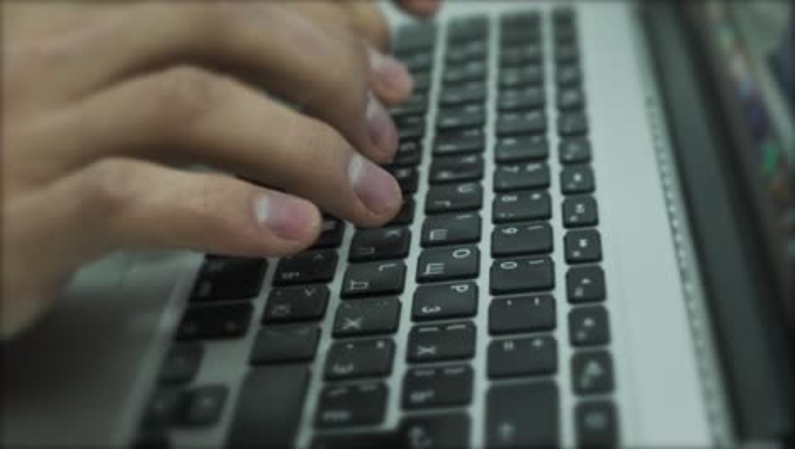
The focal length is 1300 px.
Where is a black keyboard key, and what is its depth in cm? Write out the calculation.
Location: (230, 278)
Endpoints: (194, 288), (267, 267)
Apparent span = sqrt((267 - 194)**2 + (288 - 267)**2) = 76 px
Physical span ~ 1.6 cm
Distance from the camera = focal length * physical span / apparent span = 1300 * 1.6 / 76 = 27.4 cm
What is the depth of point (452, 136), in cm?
32.1
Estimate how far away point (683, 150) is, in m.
0.31
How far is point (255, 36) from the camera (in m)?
0.28
